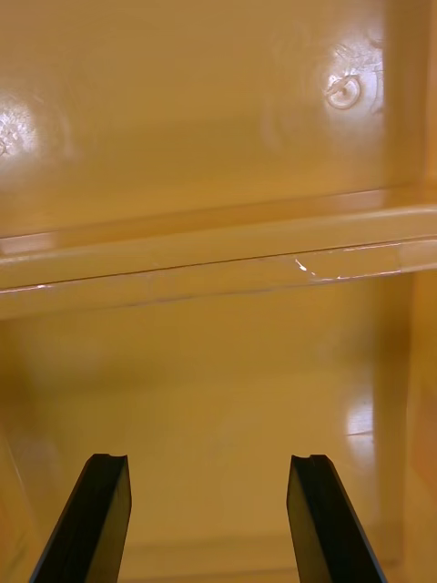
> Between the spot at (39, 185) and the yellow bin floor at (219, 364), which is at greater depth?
the yellow bin floor at (219, 364)
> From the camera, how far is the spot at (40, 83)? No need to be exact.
0.20 m
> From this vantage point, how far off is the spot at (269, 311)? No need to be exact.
0.24 m
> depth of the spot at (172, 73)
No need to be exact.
0.20 m
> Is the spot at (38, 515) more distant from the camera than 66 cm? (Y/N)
N
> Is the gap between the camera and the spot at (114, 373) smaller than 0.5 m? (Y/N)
Y
